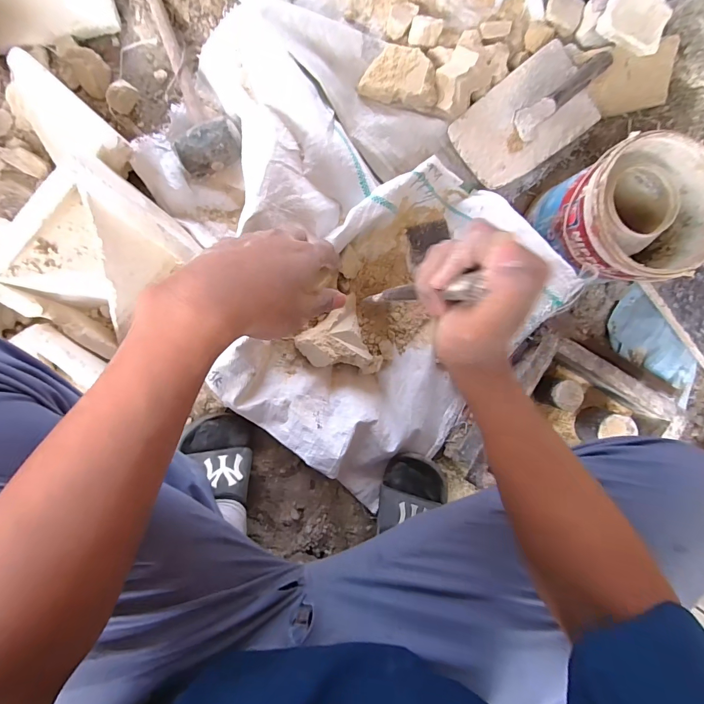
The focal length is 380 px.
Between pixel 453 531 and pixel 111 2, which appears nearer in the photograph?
pixel 453 531

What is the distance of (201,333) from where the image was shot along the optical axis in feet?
0.679

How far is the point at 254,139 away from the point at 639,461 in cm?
57.2

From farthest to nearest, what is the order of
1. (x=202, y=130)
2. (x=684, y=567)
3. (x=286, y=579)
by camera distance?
(x=202, y=130), (x=286, y=579), (x=684, y=567)

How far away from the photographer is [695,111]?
65.6 centimetres

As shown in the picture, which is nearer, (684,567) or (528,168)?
(684,567)

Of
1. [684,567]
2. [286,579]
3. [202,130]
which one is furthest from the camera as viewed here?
[202,130]

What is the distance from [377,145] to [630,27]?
411 mm

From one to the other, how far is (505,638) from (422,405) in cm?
33.0

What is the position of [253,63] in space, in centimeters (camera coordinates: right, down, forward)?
(-14.6, -42.7, 54.2)

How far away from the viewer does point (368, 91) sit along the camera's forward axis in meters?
0.577

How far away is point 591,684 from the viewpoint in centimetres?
24.6

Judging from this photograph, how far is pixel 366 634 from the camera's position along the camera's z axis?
36.2 centimetres

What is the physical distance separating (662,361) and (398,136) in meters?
0.587

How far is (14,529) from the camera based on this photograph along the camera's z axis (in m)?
0.190

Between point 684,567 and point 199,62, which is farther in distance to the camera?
point 199,62

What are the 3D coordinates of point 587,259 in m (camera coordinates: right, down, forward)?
(0.328, -0.130, 0.535)

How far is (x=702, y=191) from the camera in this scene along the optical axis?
0.514 m

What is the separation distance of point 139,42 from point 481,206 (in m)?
0.582

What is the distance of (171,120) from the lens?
1.843ft

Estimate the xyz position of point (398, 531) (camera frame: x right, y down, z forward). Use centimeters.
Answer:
(5.1, 20.3, 44.1)

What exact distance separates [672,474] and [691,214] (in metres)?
0.416

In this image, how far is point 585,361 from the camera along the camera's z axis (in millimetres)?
557
